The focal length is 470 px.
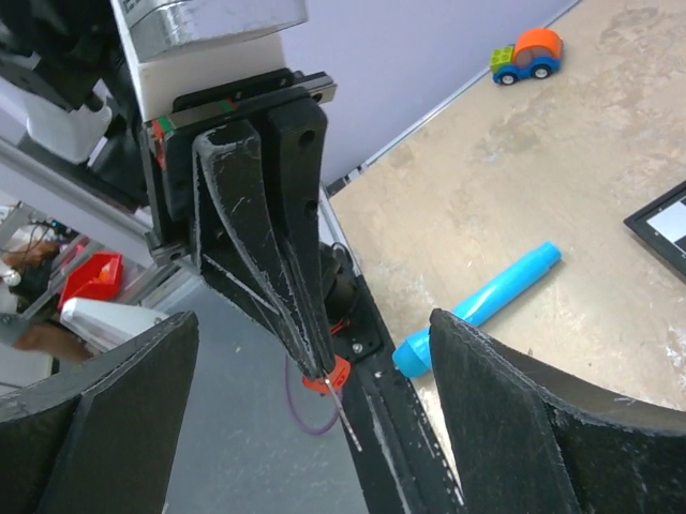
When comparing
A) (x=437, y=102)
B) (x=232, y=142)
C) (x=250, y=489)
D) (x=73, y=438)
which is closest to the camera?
(x=73, y=438)

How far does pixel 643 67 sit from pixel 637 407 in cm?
70.6

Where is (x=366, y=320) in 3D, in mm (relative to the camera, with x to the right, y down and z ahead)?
(32, 93, 680)

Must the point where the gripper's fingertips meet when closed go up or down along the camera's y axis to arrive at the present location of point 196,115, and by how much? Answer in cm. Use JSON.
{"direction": "up", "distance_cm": 7.7}

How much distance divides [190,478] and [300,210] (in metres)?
0.689

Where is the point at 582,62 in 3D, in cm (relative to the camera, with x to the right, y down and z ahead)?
(34.4, -28.0, 69.1)

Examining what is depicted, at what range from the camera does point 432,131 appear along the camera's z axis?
0.800 meters

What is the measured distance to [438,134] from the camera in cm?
78.7

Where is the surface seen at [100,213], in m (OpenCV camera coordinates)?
(-0.417, -0.074, 0.772)

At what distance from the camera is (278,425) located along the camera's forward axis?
0.678 metres

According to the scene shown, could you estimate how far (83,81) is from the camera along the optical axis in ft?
0.791

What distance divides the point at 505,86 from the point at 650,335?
44.3cm

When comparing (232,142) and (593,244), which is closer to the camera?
(232,142)

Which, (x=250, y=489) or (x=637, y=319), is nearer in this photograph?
(x=637, y=319)

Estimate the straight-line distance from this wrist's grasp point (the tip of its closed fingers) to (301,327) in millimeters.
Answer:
60

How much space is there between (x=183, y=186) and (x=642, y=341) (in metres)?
0.493

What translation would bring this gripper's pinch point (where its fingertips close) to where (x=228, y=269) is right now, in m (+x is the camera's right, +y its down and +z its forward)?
(-0.042, -0.022, 0.068)

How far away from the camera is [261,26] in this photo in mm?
121

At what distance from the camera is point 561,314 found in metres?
0.543

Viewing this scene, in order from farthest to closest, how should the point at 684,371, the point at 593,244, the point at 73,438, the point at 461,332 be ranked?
the point at 593,244 → the point at 684,371 → the point at 461,332 → the point at 73,438

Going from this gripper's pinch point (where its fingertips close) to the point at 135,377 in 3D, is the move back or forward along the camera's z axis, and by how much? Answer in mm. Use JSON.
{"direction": "back", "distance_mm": 53}

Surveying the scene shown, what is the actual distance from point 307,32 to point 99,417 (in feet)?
2.407

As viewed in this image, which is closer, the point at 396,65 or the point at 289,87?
the point at 289,87

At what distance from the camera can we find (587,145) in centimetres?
62.4

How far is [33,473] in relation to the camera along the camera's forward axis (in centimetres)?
6.0

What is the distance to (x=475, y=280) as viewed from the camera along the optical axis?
62.4 cm

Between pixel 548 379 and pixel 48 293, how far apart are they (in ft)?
5.550
